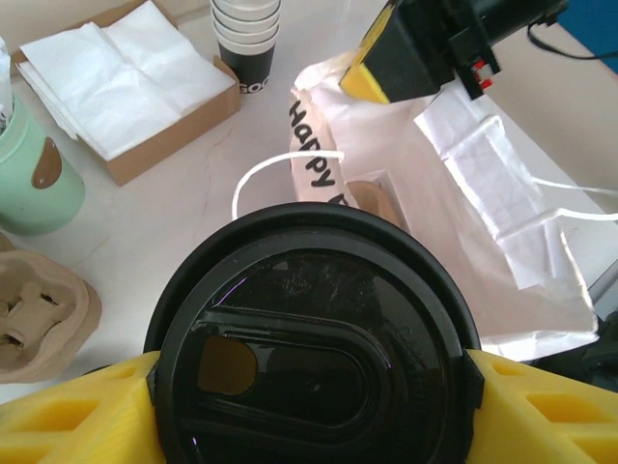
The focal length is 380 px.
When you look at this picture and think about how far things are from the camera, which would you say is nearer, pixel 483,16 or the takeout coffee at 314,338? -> the takeout coffee at 314,338
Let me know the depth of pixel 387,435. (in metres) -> 0.09 m
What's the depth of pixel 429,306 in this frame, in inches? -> 4 in
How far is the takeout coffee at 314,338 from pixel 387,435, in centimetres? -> 3 cm
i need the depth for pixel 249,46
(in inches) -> 19 in
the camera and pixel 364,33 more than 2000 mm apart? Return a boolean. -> false
